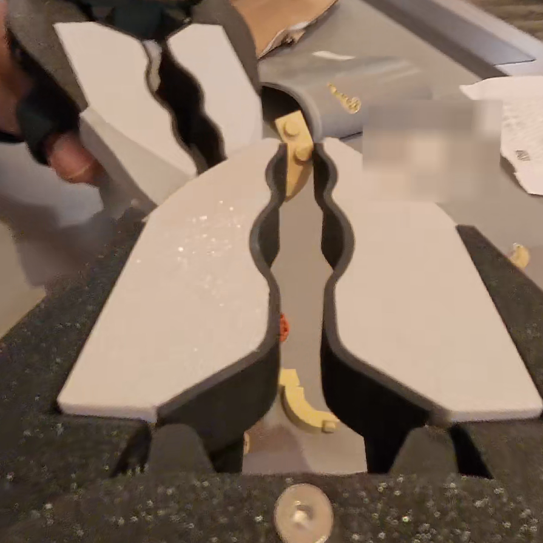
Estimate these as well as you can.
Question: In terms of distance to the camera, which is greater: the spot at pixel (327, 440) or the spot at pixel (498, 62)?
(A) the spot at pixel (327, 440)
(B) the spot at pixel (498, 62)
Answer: B

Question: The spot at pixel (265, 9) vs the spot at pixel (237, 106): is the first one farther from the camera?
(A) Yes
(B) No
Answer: A

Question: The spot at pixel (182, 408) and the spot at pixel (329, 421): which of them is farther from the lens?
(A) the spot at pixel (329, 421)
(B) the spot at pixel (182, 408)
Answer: A

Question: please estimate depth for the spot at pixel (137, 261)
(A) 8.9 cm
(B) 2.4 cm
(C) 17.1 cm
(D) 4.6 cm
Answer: A

